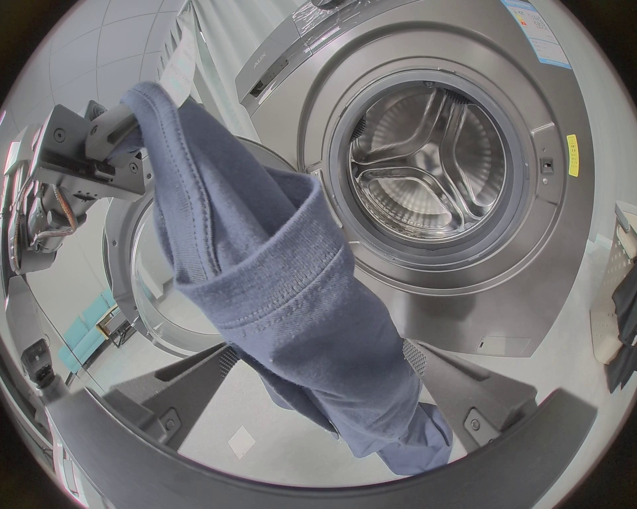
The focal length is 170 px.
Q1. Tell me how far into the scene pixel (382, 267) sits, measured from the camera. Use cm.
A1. 37.1 cm.

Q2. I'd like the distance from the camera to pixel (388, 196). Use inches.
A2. 22.1 in.

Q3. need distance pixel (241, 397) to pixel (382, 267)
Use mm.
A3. 656 mm.

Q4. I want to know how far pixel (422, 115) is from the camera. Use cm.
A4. 35.1 cm.

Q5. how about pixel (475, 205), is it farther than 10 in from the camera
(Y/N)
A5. Y.

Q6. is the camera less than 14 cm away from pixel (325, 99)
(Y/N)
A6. N.

